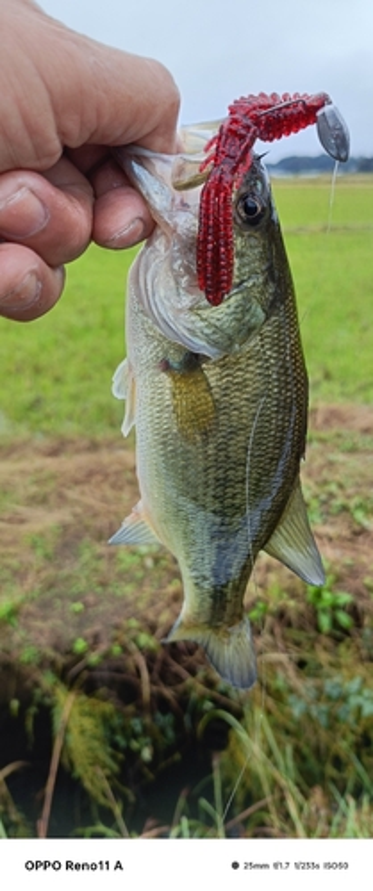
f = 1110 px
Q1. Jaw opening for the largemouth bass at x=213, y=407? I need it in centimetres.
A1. Best guess: 6.2 cm.

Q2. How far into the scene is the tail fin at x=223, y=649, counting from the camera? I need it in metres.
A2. It's about 0.444 m away.

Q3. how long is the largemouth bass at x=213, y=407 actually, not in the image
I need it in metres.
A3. Around 0.186 m long.

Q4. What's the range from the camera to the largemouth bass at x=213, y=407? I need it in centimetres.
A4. Roughly 38.7 cm from the viewpoint.

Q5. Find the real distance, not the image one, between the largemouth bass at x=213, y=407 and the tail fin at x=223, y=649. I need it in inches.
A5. About 4.4 in, straight-line.

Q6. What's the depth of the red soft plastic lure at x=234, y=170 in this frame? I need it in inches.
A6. Its depth is about 13.4 in.

